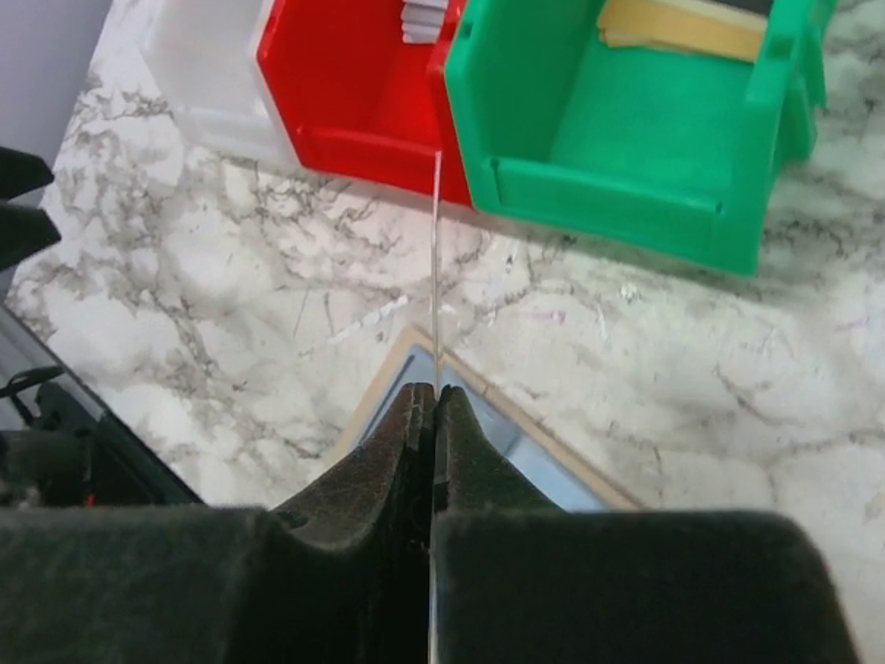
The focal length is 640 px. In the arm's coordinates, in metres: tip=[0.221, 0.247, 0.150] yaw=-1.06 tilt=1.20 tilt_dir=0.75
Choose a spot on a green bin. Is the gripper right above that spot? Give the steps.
Green bin: pixel (627, 142)
Spot straight below the gripper: (628, 434)
Error right in the image ≈ 0.013 m
Error up in the image ≈ 0.124 m
Image right, in the arm's axes = (cos(yaw), sin(yaw)) = (cos(-1.06), sin(-1.06)) = (0.489, -0.872)
Image up, in the arm's axes = (-sin(yaw), cos(yaw)) = (0.872, 0.489)
Move = error right × image right + error up × image up = 0.013 × (0.489, -0.872) + 0.124 × (0.872, 0.489) = (0.114, 0.049) m
Target = tip + move = (0.221, 0.247) + (0.114, 0.049) = (0.335, 0.296) m
Length of the move = √(0.114² + 0.049²) = 0.124 m
Lined up (within 0.02 m)? 0.124 ≥ 0.02, so no
